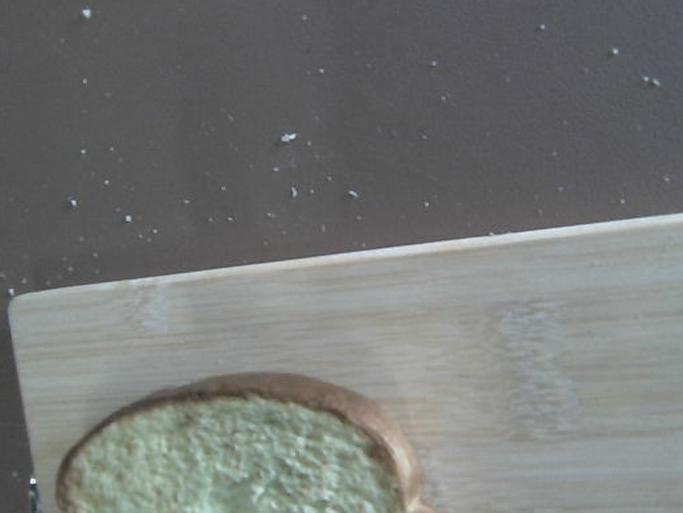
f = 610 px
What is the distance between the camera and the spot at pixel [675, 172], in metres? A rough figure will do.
0.16
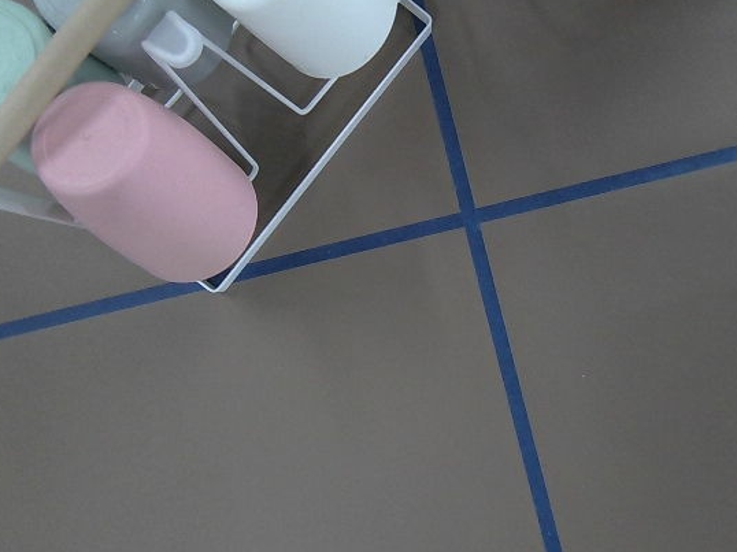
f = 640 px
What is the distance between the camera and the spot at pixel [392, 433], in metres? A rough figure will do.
0.41
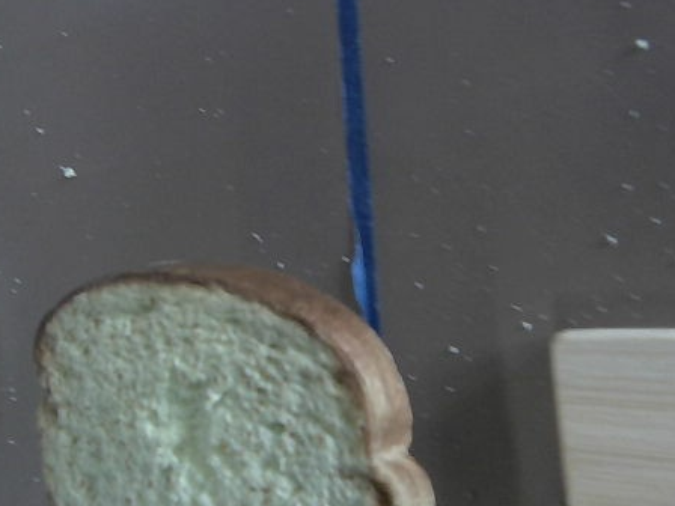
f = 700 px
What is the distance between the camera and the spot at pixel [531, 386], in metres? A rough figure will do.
0.25
